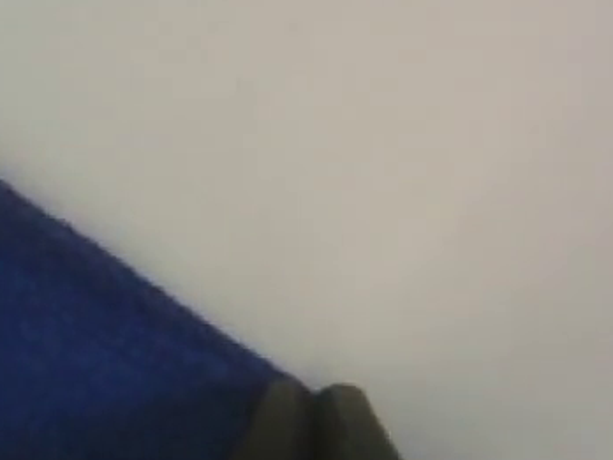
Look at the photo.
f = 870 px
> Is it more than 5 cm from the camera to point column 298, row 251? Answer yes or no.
yes
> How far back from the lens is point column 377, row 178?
11.4 cm
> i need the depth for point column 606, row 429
11.9 cm
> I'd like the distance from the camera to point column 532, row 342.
11.7 cm
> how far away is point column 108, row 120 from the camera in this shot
11.1 cm
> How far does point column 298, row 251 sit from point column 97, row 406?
3.2 cm
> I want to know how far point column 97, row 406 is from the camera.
11.0 cm
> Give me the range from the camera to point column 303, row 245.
11.4 cm
